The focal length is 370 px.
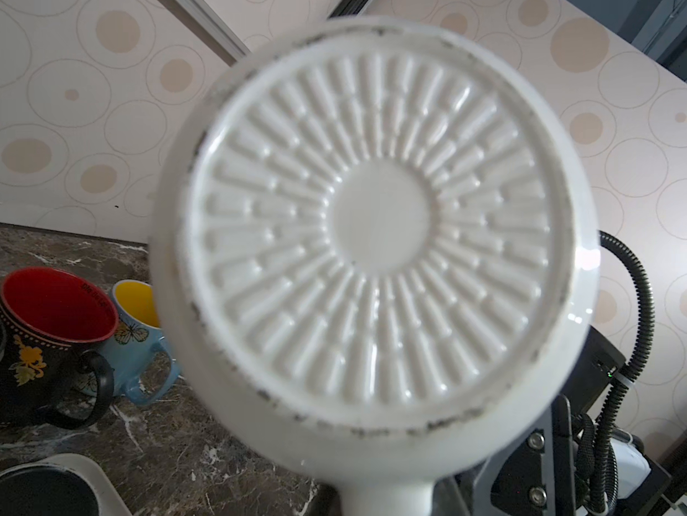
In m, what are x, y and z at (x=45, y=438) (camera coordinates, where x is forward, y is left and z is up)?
(0.417, 0.302, -0.174)

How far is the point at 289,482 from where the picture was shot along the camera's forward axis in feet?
1.953

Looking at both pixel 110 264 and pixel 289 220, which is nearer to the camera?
pixel 289 220

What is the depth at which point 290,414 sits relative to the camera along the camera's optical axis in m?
0.062

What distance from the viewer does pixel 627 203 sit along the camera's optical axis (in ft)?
2.065

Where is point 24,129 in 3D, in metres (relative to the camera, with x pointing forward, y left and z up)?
(0.588, 0.452, 0.171)

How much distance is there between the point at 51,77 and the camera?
567 millimetres

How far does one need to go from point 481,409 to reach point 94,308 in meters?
0.500

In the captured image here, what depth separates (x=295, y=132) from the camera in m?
0.074

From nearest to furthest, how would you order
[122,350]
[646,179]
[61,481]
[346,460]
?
[346,460] → [61,481] → [122,350] → [646,179]

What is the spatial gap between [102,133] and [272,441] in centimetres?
74.9

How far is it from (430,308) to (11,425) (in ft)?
1.635

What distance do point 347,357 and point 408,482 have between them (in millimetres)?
23

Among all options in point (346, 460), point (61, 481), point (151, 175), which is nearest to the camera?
point (346, 460)

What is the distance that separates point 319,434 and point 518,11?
2.929 feet

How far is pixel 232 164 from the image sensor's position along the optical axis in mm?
71

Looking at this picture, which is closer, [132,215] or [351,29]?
[351,29]

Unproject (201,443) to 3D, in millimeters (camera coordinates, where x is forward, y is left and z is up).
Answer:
(542, 194, -241)

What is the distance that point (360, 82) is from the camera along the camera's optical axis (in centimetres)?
7.4

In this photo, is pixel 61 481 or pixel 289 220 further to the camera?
pixel 61 481

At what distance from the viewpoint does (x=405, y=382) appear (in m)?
0.063

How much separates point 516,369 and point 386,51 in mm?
62

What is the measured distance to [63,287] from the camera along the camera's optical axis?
0.445 m
